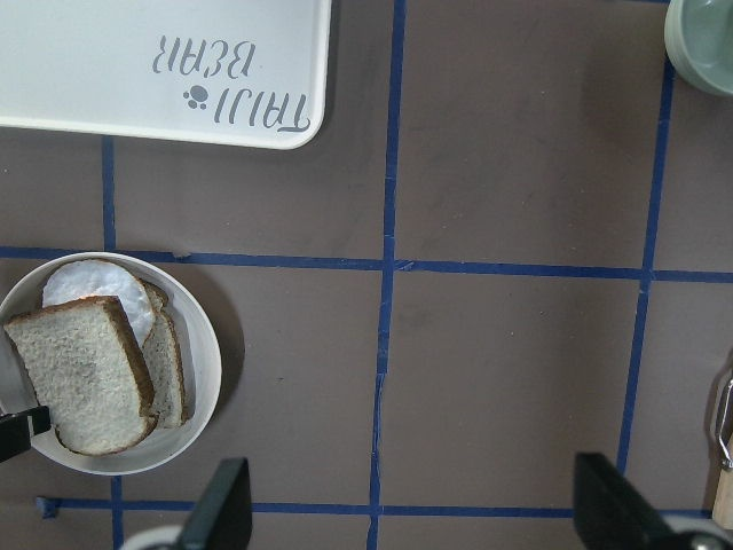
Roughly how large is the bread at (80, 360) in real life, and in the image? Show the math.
Real size ~ 13.6 cm
Edge pixels: (57, 304), (119, 450)
Size in pixels = sqrt((119 - 57)**2 + (450 - 304)**2) = 159 px
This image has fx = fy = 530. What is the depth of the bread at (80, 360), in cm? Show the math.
Distance = focal length * real size / size in pixels = 530 * 13.6 / 159 = 45.3 cm
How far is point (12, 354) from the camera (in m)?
0.466
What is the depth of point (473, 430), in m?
0.504
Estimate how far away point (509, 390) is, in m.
0.499
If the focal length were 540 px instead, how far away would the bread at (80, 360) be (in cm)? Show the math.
Distance = focal length * real size / size in pixels = 540 * 13.6 / 159 = 46.2 cm
